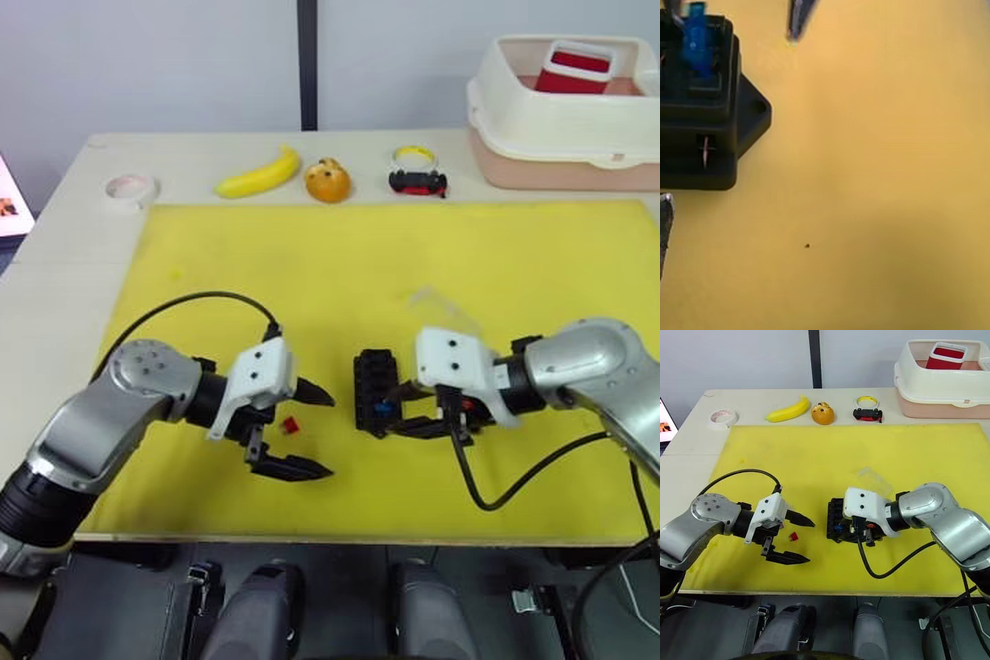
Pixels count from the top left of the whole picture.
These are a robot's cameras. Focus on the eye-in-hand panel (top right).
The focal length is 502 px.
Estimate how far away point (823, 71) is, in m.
0.174
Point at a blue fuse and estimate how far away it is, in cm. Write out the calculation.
Pixel: (697, 40)
Endpoints: (695, 2), (699, 75)
Apparent size = √((699 - 695)² + (75 - 2)²) = 73 px
Actual size ≈ 1.8 cm
Depth = focal length · actual size / apparent size = 502 · 1.8 / 73 = 12.4 cm
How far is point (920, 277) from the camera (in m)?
0.133
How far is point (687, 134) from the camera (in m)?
0.129
